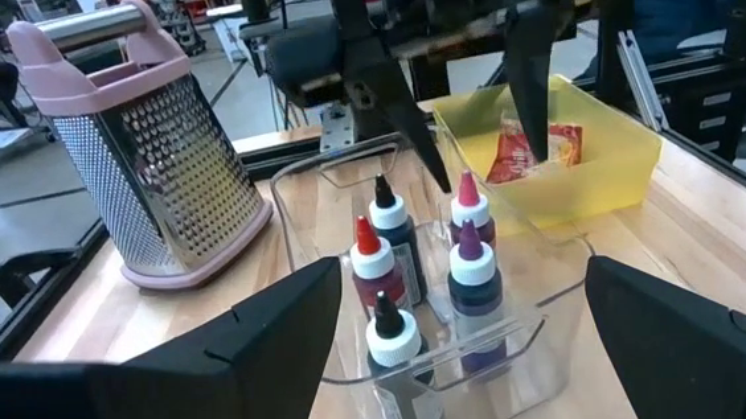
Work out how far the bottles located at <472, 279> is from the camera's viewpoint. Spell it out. Twenty-six centimetres
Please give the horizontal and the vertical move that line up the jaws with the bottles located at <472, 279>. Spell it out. Right: two centimetres and down: eight centimetres
